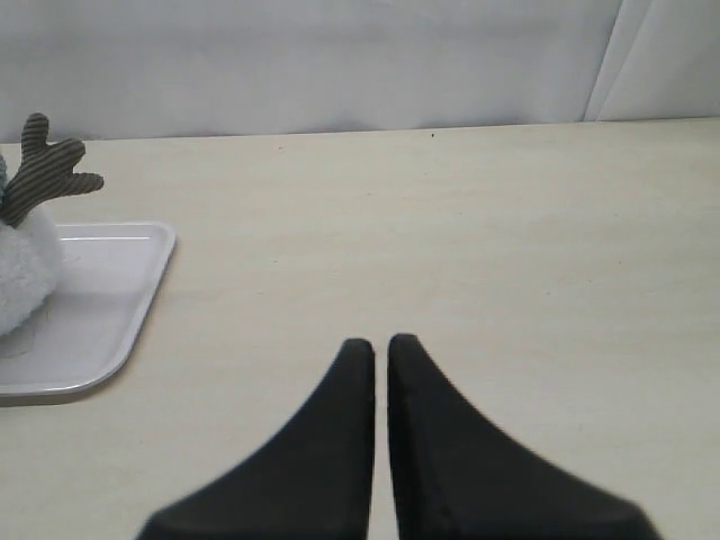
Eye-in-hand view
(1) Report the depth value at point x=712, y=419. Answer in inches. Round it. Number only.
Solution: 13
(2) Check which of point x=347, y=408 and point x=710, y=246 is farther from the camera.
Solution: point x=710, y=246
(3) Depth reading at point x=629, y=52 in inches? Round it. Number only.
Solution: 28
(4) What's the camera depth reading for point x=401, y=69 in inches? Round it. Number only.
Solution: 27
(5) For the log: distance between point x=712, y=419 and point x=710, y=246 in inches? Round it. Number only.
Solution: 9
